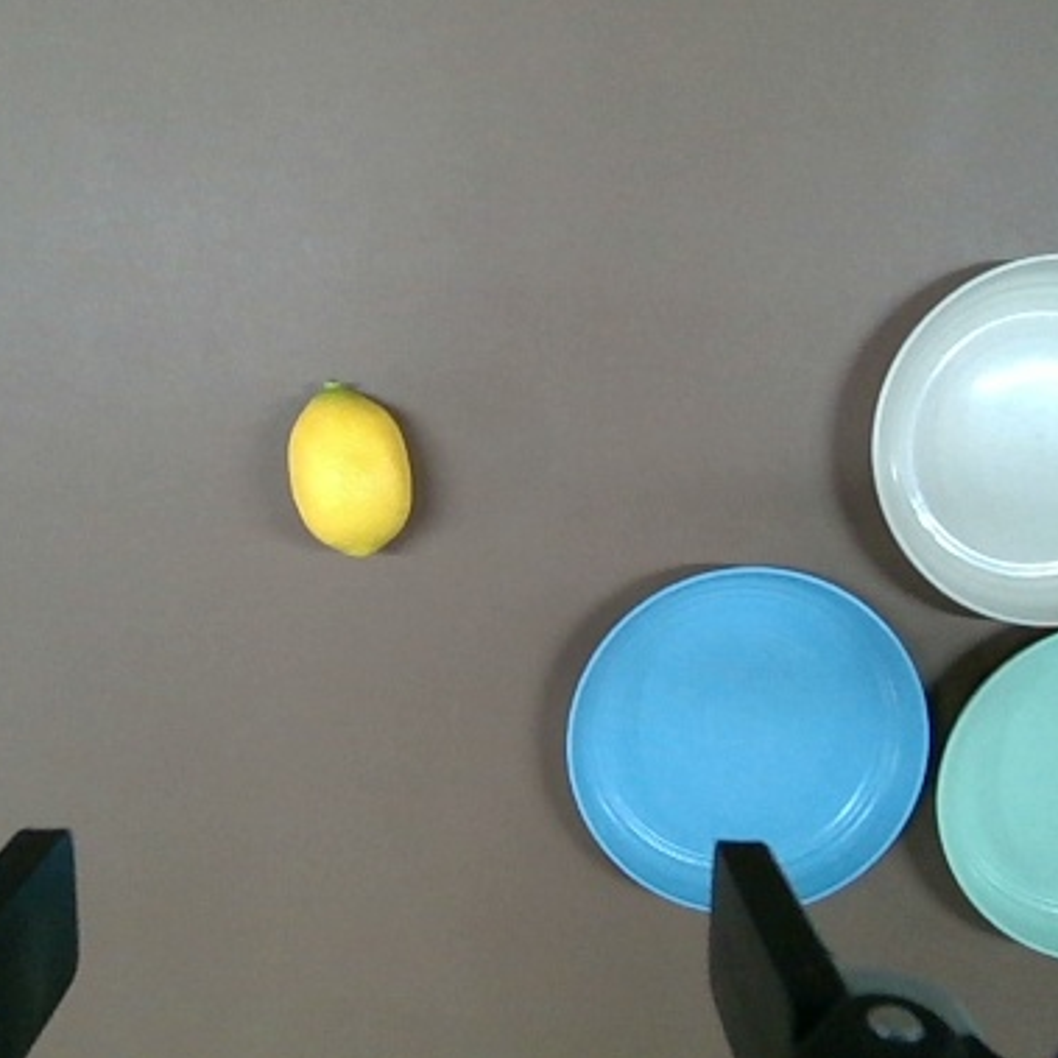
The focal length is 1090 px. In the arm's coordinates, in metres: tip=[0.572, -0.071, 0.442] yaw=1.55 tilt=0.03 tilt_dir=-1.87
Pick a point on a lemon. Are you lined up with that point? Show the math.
Lemon: at (347, 445)
Where the gripper would land: (470, 530)
Error right in the picture ~ -0.059 m
Error up in the picture ~ 0.052 m
Picture right, in the arm's axes = (cos(yaw), sin(yaw)) = (cos(1.55), sin(1.55)) = (0.021, 1.000)
Picture up, in the arm's axes = (-sin(yaw), cos(yaw)) = (-1.000, 0.021)
Move = error right * picture right + error up * picture up = -0.059 * (0.021, 1.000) + 0.052 * (-1.000, 0.021) = (-0.053, -0.058) m
Goal = tip + move = (0.572, -0.071) + (-0.053, -0.058) = (0.519, -0.129) m
Length of the move = sqrt((-0.053)**2 + (-0.058)**2) = 0.079 m
Lined up (within 0.02 m)? 0.079 >= 0.02, so no
